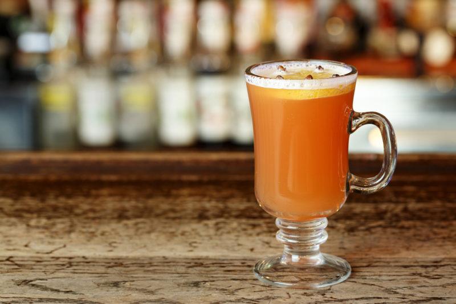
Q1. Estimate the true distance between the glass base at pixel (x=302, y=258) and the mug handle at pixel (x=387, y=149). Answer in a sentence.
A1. From the glass base at pixel (x=302, y=258) to the mug handle at pixel (x=387, y=149) it is 3.7 inches.

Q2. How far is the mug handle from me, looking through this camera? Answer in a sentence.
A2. The mug handle appears at a camera distance of 29.1 inches.

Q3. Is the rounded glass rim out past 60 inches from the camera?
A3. No

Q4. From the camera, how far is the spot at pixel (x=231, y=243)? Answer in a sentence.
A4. The camera sees the spot at pixel (x=231, y=243) at a depth of 30.9 inches.

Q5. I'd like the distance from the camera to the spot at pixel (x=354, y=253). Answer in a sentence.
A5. The spot at pixel (x=354, y=253) sits 30.1 inches from the camera.

